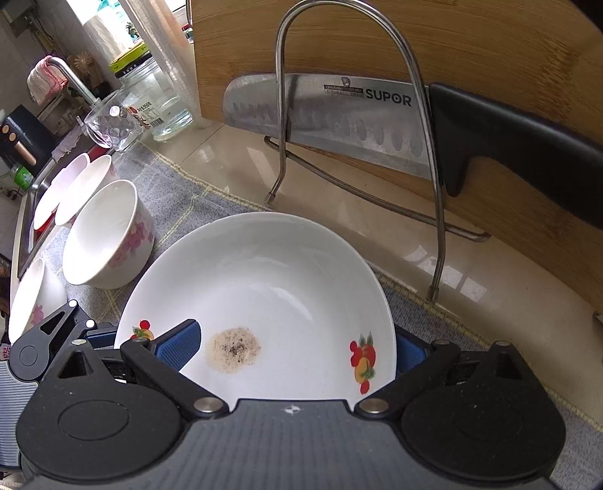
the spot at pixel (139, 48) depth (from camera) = 25.0 cm
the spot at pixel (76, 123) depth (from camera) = 79.0 cm
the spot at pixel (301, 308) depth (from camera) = 16.6 cm
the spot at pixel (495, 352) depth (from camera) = 7.0 cm
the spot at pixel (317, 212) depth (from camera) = 20.9 cm
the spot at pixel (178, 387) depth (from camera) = 6.2 cm
